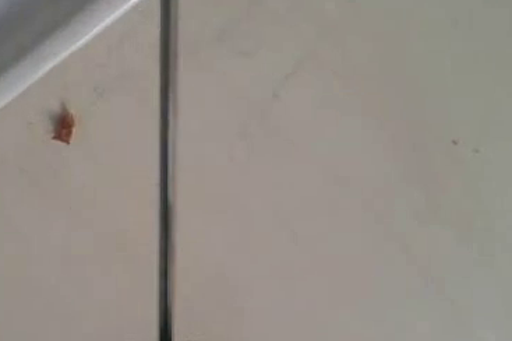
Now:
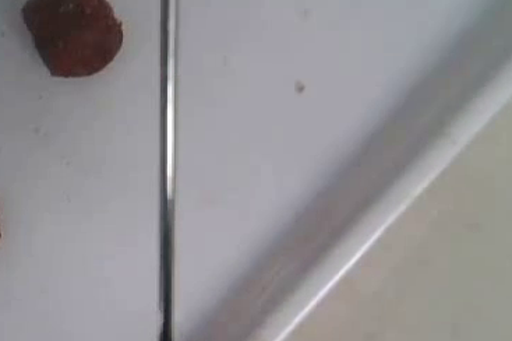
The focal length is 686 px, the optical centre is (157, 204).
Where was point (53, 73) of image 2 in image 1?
out of view
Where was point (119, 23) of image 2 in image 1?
out of view
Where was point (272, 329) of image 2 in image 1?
out of view
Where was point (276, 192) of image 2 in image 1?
out of view
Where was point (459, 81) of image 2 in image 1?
out of view
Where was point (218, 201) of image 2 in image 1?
out of view
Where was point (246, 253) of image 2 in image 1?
out of view
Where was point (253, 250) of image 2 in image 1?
out of view
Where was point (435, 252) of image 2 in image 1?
out of view
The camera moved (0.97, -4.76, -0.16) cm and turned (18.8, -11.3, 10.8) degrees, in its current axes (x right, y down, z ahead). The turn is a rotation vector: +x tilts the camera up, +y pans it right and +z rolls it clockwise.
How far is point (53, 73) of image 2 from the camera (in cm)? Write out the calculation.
Same point in image 1: out of view, so can't triangulate
Estimated depth ≈ 19.6 cm
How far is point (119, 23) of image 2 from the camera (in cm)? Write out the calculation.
Same point in image 1: out of view, so can't triangulate
Estimated depth ≈ 19.7 cm
